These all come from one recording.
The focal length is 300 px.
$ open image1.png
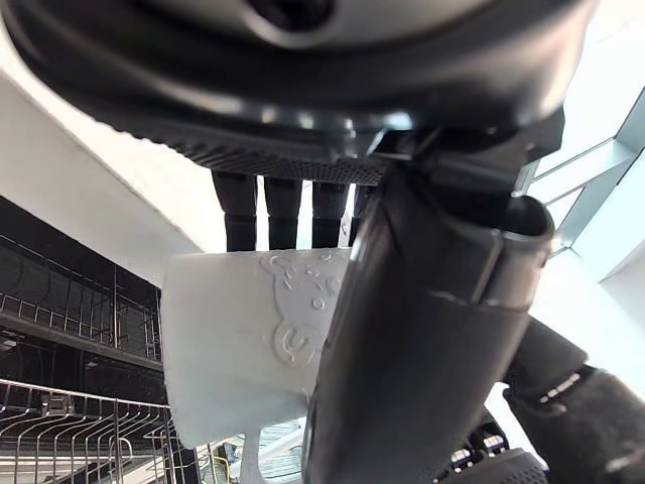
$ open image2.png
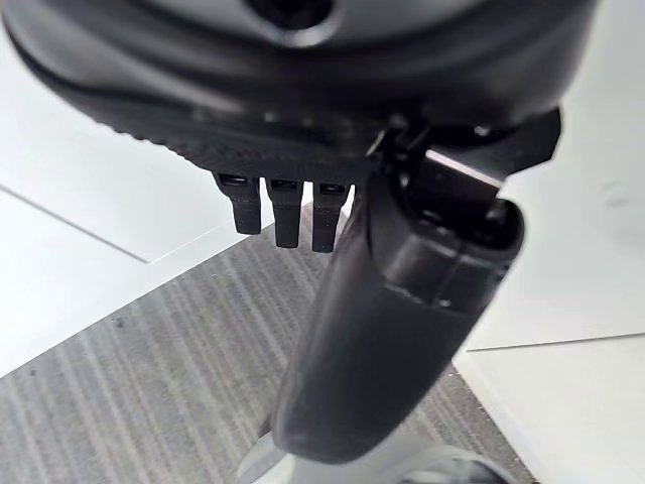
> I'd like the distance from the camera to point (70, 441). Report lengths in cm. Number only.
58.7
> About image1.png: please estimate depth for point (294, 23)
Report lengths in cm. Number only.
4.0
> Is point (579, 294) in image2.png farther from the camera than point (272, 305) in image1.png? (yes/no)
Yes
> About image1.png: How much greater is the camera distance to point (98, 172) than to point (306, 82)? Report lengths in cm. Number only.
7.8
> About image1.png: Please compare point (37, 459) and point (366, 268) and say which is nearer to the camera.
point (366, 268)
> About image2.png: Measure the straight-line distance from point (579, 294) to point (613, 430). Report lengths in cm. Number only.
16.5
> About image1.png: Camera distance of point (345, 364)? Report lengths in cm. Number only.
6.6
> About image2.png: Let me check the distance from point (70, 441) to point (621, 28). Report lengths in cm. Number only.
90.3
